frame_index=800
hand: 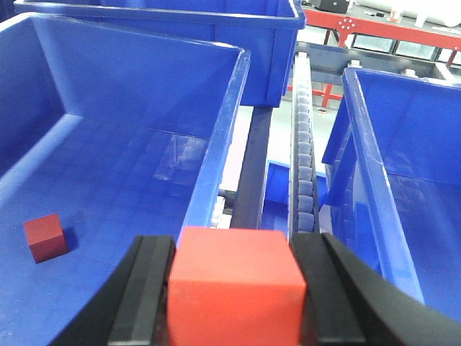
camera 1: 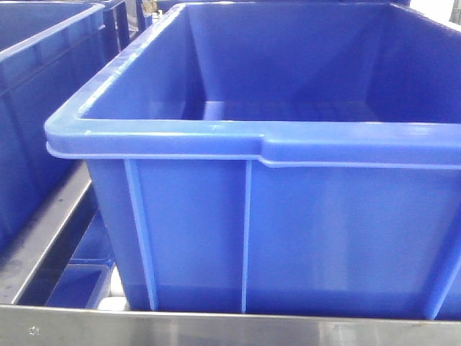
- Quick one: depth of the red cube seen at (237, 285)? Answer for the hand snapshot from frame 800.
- Roughly 8.4 centimetres.
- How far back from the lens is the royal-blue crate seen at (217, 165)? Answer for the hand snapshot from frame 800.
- About 31.9 centimetres.
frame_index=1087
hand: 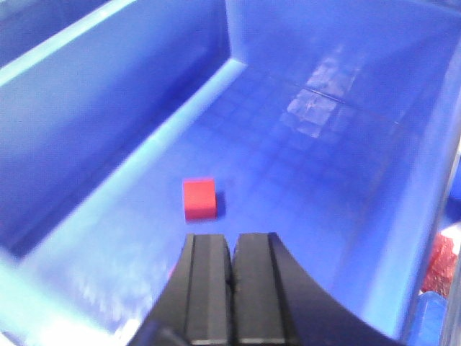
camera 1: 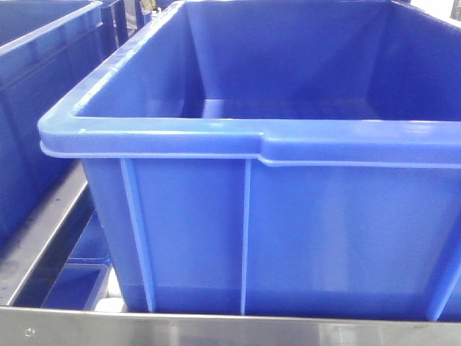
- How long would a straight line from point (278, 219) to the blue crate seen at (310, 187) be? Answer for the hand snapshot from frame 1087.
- Just about 6.4 centimetres.
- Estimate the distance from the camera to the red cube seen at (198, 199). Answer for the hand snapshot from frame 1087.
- It's about 39.7 centimetres away.
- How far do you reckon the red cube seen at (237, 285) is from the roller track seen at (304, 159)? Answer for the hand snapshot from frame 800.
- Approximately 56.6 centimetres.
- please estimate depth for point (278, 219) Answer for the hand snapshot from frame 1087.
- Depth: 41.6 centimetres.
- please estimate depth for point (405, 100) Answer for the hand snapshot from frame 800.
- About 54.4 centimetres.
